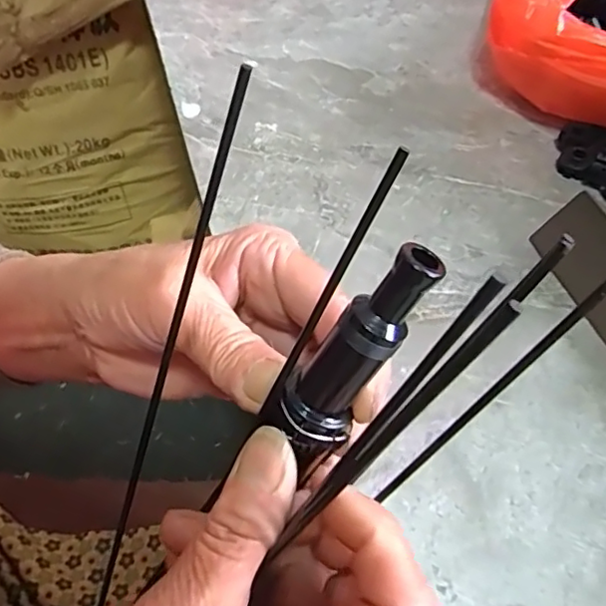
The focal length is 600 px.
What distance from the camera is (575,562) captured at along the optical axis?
0.228m

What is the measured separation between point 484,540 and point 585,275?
14.1 cm

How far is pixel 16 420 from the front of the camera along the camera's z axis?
120.8 centimetres

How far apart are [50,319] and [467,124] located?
278 millimetres

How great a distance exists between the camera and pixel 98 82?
1052mm

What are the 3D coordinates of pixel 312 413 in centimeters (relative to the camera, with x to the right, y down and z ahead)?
(0.3, 3.2, 17.7)

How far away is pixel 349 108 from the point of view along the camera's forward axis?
0.405m

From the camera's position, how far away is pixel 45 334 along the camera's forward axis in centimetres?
26.4

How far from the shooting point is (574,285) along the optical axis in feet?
0.984

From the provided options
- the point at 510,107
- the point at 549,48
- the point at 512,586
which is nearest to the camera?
the point at 512,586

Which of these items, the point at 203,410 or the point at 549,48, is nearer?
the point at 549,48

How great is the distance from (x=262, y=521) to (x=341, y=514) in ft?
0.074

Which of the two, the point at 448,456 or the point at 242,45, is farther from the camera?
the point at 242,45

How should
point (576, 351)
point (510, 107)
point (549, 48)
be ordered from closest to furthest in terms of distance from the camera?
point (576, 351) → point (549, 48) → point (510, 107)

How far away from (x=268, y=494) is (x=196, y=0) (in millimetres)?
466

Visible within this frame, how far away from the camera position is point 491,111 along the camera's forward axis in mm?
394

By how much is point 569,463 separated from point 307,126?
258mm

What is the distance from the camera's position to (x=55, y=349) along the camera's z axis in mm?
267

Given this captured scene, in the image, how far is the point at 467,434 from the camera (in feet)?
0.858

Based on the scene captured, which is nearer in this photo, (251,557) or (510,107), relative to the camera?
(251,557)

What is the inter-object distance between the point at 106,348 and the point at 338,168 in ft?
0.619

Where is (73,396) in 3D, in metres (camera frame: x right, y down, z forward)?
(-0.470, 0.191, 1.229)

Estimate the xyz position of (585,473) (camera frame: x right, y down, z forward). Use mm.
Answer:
(117, 71, 248)
